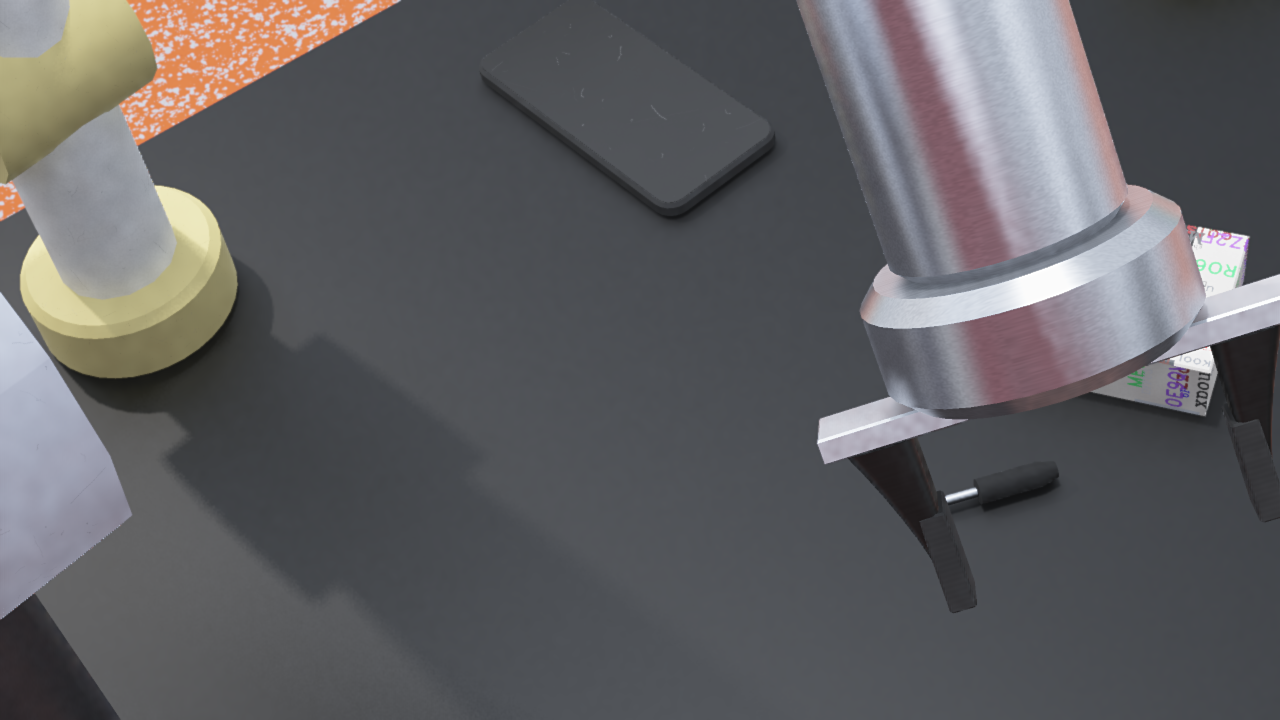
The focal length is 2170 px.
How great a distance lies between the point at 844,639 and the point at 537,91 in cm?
33.1

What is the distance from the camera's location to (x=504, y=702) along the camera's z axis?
823 millimetres

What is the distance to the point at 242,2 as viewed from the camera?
2464 millimetres

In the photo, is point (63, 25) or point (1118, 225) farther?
point (63, 25)

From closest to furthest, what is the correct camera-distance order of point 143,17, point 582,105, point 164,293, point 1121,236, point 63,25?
point 1121,236, point 63,25, point 164,293, point 582,105, point 143,17

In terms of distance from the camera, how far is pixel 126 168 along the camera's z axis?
35.30 inches

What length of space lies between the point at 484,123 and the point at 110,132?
0.203 m

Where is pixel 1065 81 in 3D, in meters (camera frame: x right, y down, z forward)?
(0.085, -0.056, 0.435)

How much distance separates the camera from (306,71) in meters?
1.064

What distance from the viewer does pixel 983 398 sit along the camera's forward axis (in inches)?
17.34

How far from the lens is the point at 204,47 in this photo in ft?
7.948

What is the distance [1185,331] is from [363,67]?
0.674 meters

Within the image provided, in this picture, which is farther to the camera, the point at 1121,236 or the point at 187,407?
the point at 187,407

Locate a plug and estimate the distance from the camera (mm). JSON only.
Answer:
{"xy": [1008, 482], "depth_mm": 846}

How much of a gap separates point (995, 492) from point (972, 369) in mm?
416

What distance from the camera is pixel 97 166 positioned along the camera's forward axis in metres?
0.882

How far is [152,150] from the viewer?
1042 millimetres

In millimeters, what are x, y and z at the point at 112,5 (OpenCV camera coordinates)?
(-205, -138, 845)
